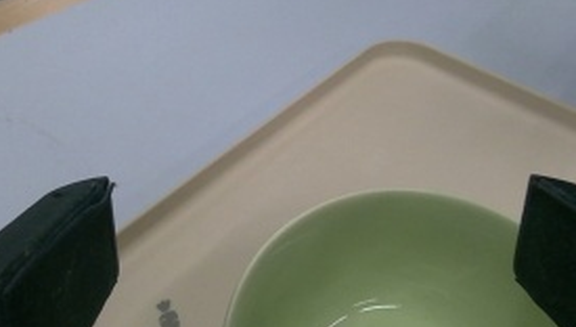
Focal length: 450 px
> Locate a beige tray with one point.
(451,128)
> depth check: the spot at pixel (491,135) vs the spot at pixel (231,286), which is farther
the spot at pixel (491,135)
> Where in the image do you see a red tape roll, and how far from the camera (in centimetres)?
I can't see the red tape roll here.
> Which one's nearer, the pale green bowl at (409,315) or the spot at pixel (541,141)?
the pale green bowl at (409,315)
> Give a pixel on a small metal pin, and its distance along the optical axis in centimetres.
This photo doesn't show any small metal pin.
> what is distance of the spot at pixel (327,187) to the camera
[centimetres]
roughly 25.0 centimeters
